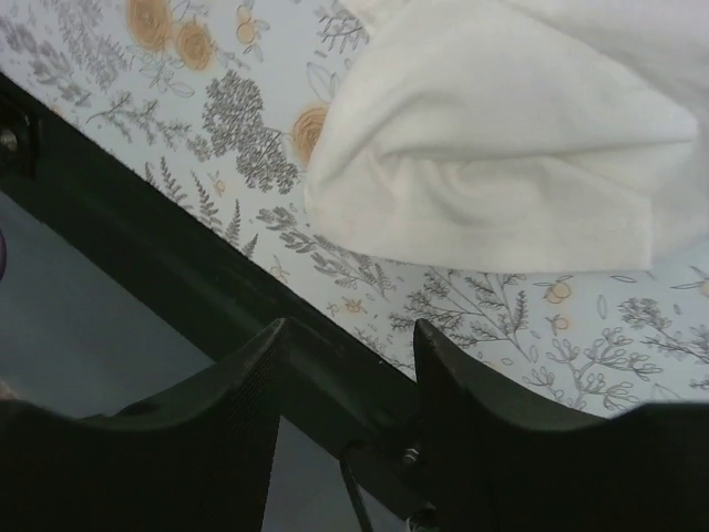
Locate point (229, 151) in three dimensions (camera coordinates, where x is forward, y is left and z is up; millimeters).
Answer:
(295, 85, 81)

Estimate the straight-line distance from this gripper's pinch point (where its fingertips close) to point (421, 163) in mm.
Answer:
127

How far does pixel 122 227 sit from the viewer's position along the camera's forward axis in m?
0.379

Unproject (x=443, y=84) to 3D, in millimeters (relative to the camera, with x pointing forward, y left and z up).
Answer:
(220, -45, 94)

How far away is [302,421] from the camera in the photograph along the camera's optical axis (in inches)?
14.64

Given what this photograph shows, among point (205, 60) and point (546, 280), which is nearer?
point (546, 280)

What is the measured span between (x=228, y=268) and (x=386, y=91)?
18.3cm

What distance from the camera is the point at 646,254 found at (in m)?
0.209

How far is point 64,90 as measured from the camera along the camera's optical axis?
13.57 inches

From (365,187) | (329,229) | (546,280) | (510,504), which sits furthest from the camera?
(329,229)

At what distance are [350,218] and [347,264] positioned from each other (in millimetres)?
32

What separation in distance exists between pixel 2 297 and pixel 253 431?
615 millimetres

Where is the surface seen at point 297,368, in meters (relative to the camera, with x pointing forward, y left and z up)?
(0.349, 0.046, -0.078)

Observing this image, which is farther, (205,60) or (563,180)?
(205,60)

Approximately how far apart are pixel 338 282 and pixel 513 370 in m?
0.125

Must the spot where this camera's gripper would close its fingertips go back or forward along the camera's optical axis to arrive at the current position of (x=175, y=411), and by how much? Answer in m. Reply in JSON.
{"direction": "back", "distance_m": 0.078}

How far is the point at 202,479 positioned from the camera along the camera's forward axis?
6.5 centimetres

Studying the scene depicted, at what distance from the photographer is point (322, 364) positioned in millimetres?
334

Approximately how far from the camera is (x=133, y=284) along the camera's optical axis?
40.4cm

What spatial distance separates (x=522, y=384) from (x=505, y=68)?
0.587ft

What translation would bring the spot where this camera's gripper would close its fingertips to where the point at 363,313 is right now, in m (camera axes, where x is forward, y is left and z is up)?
(0.149, -0.007, -0.010)

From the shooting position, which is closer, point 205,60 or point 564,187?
point 564,187

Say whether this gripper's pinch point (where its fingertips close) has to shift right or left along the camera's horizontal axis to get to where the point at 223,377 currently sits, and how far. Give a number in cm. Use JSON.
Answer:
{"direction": "left", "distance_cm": 2.7}

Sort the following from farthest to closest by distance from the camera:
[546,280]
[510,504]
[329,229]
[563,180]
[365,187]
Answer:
[329,229] > [365,187] > [546,280] > [563,180] > [510,504]

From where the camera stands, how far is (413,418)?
31.7 centimetres

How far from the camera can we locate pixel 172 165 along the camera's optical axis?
12.77 inches

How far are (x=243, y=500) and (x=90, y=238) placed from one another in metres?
0.401
